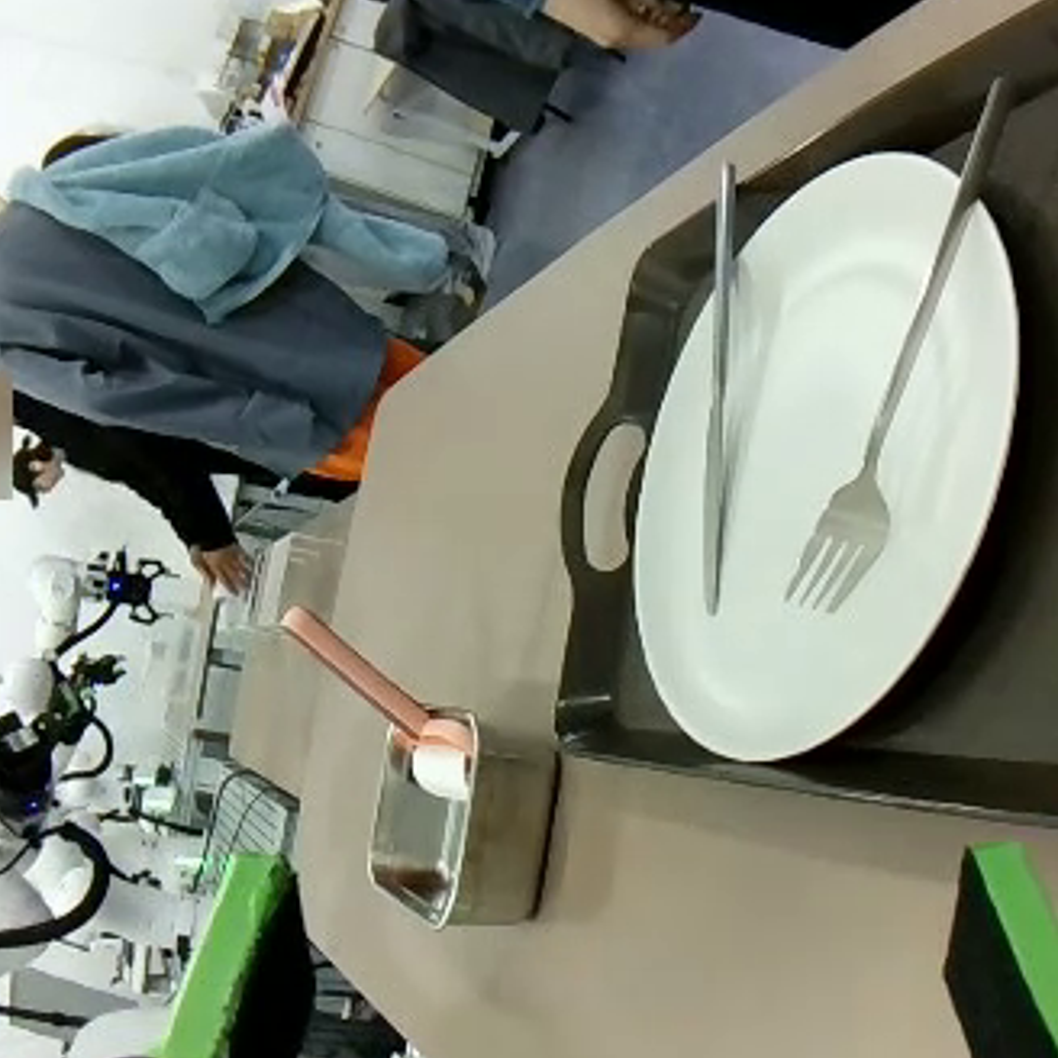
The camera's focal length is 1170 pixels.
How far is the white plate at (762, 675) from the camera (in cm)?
47.2
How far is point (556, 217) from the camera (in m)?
3.54
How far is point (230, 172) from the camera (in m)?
1.76
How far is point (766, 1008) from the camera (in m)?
0.45
